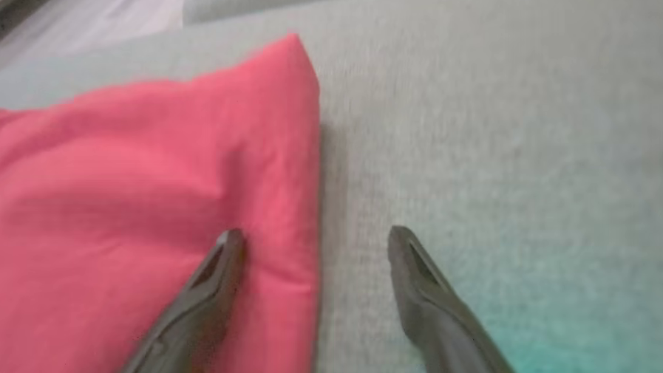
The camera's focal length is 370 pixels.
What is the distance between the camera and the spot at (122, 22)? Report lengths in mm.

Approx. 1471 mm

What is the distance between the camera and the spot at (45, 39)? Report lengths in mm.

Approx. 1597 mm

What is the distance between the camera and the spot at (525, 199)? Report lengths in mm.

Approx. 106 mm

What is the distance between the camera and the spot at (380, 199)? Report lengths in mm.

Approx. 117 mm

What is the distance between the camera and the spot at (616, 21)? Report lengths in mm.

Approx. 153 mm

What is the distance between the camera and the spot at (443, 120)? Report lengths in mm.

Approx. 134 mm

